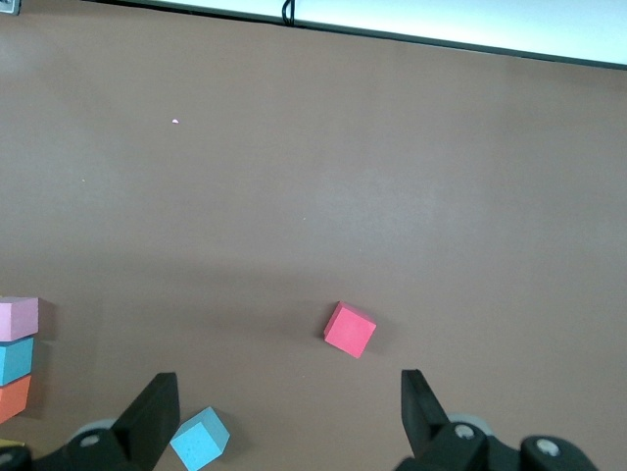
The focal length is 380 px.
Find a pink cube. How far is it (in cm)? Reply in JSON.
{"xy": [18, 318], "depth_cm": 60.0}
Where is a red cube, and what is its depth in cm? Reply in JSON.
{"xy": [350, 330], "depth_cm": 57.8}
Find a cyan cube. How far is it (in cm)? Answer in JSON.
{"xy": [200, 438], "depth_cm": 57.9}
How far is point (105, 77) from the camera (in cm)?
64.2
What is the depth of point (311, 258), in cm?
63.8
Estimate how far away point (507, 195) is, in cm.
63.4
